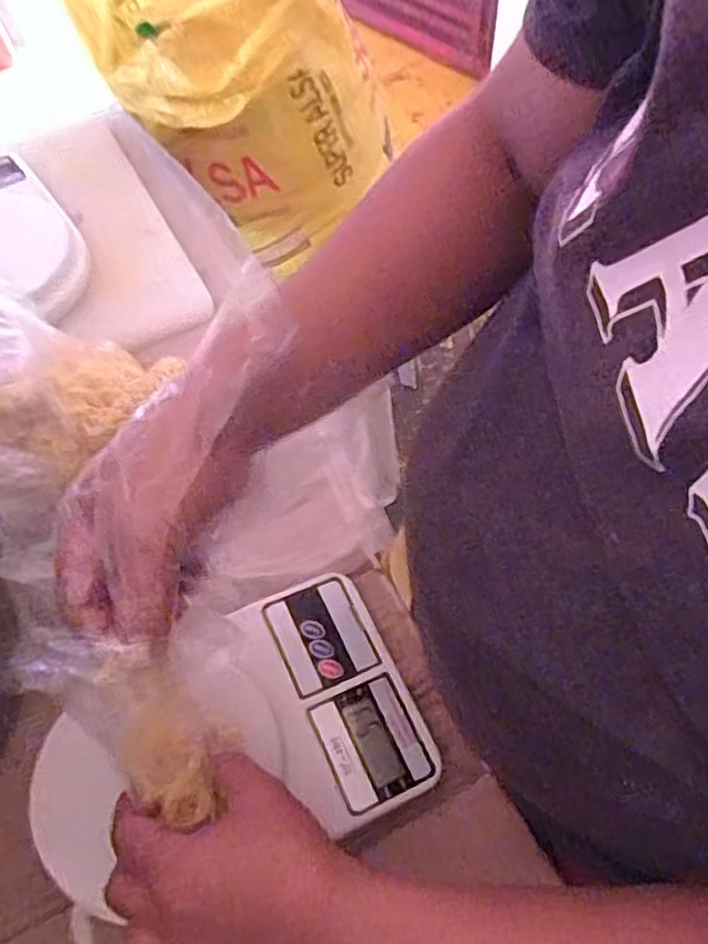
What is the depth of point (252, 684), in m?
0.39
